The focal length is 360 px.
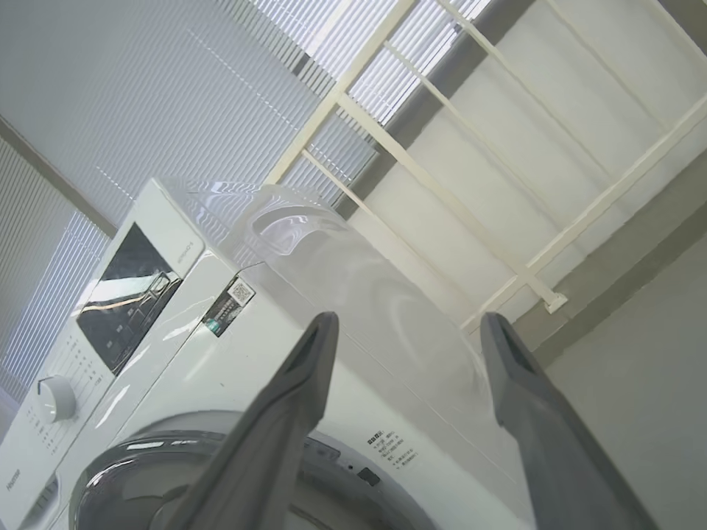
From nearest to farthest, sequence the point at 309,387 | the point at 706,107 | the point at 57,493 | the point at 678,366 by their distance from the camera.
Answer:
the point at 309,387
the point at 57,493
the point at 678,366
the point at 706,107

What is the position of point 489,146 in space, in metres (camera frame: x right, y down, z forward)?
(0.398, -0.349, 1.044)

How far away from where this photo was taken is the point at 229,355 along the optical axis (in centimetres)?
37.6

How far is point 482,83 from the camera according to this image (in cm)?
101.2

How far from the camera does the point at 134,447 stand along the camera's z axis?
40.6 cm

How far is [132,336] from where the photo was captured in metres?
0.420

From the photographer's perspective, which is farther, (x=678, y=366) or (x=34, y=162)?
(x=34, y=162)

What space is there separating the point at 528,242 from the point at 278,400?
1156 mm

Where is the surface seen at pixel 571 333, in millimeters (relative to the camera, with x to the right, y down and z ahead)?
(617, 195, 981)

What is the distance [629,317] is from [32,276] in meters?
1.993

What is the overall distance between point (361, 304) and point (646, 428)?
62.7cm

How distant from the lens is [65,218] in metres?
1.382

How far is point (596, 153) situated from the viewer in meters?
0.983

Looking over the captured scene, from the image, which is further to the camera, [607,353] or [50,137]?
[50,137]

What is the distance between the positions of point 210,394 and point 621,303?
1030mm

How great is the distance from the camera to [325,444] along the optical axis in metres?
0.365

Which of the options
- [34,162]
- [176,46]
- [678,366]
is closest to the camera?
[678,366]

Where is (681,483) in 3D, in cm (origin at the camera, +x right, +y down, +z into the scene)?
(52.0, 35.1, 51.4)

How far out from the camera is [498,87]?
100.4 centimetres

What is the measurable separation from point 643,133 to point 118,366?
1.285m

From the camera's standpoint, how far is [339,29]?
1.048 metres

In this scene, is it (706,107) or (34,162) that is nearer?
(706,107)

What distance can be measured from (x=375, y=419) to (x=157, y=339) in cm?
24.1
